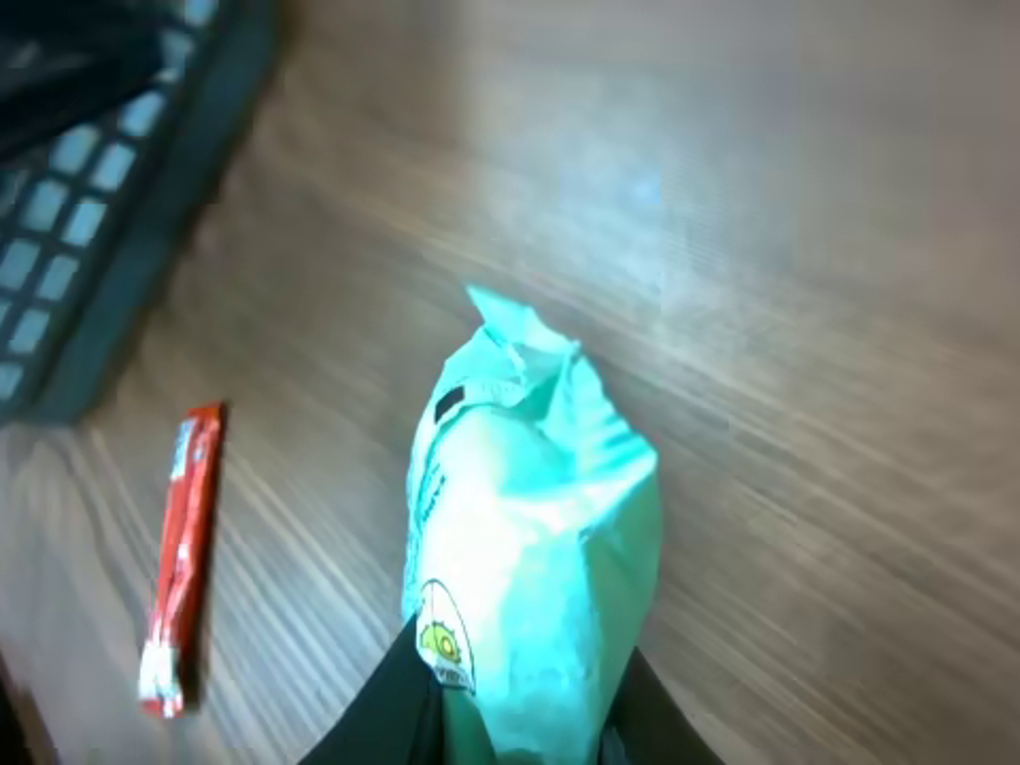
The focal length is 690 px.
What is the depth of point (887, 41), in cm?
22.5
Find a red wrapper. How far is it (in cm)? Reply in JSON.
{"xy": [200, 428], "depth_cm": 35.8}
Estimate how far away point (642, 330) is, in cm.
24.6
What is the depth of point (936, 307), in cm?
19.8
